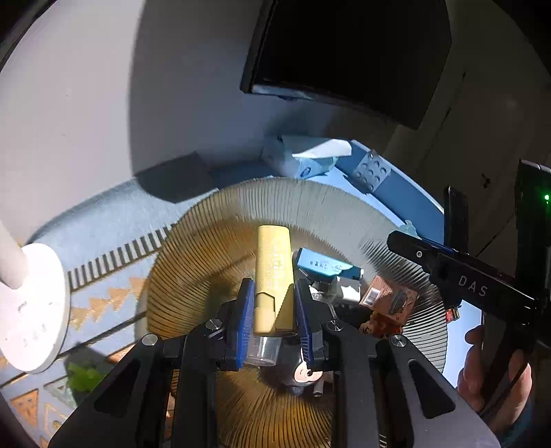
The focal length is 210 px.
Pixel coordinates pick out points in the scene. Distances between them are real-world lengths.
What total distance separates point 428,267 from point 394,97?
16.68 inches

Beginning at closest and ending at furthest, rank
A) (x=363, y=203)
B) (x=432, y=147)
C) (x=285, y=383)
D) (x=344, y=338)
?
(x=344, y=338), (x=285, y=383), (x=363, y=203), (x=432, y=147)

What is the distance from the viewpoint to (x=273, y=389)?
0.14 meters

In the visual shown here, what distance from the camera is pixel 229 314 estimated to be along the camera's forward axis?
0.285 ft

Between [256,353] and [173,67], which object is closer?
[256,353]

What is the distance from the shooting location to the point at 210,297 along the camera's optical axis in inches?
6.69

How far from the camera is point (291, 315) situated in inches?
4.32

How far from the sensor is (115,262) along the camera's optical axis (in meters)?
0.18

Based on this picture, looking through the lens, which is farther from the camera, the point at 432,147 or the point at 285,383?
the point at 432,147

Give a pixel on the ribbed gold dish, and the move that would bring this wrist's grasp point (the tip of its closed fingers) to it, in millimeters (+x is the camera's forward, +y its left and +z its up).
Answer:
[214,248], offset (57, 55, 18)

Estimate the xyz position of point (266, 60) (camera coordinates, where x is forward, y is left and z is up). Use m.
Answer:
(0.143, 0.007, 0.149)

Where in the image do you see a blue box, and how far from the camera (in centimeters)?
(319, 264), 22.4 centimeters

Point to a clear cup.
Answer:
[262,350]

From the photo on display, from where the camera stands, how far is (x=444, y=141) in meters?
1.42

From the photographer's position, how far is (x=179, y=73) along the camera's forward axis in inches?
7.08

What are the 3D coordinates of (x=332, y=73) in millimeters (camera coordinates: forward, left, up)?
(198, -70, 188)

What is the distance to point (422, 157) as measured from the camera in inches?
65.13

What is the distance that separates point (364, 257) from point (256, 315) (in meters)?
0.19

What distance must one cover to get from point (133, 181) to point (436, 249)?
335 mm

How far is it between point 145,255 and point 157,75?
0.20 meters

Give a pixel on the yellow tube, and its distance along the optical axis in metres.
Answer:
(273, 276), 0.123 metres
